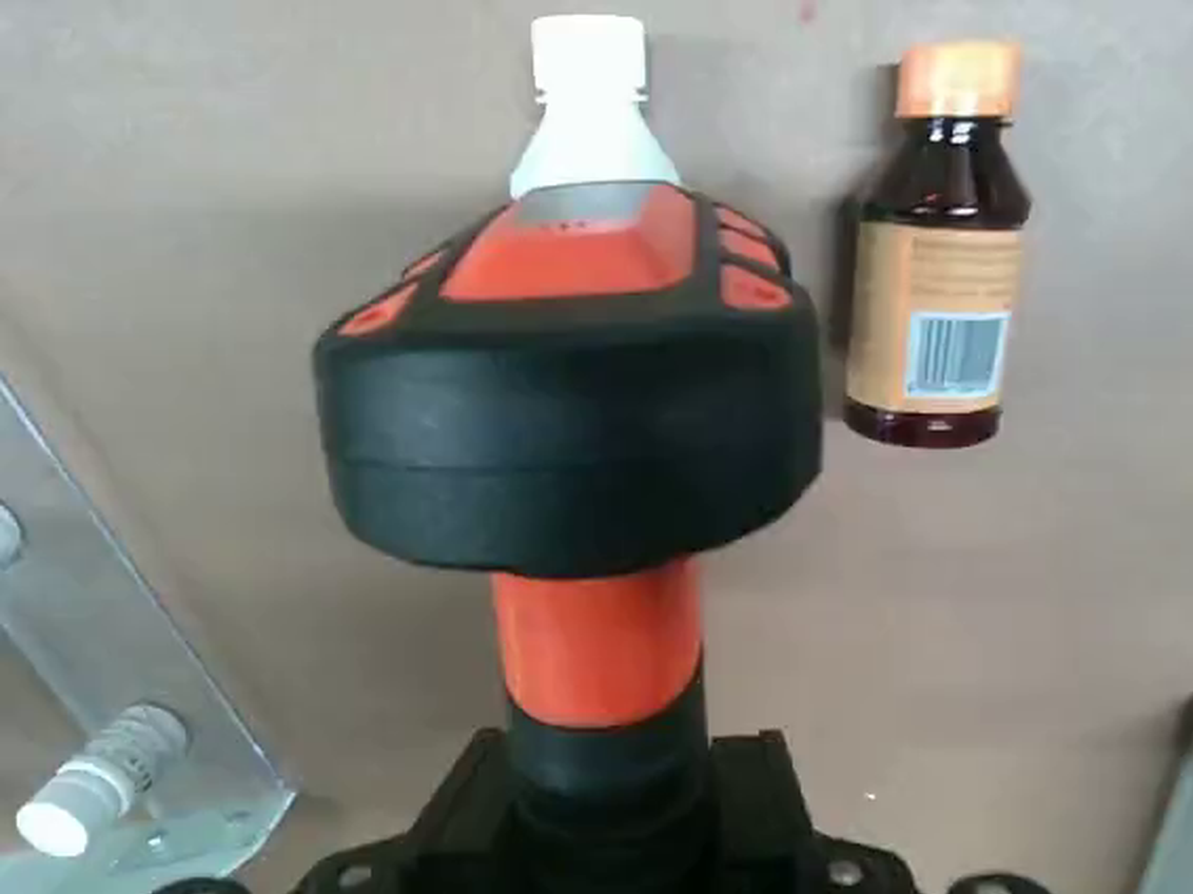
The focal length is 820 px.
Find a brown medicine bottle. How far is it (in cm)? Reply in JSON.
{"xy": [949, 205], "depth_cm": 20.0}
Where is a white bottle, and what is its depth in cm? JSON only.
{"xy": [593, 138], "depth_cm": 20.4}
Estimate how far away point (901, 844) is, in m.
0.341
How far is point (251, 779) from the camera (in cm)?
36.0
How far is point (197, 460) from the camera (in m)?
0.297
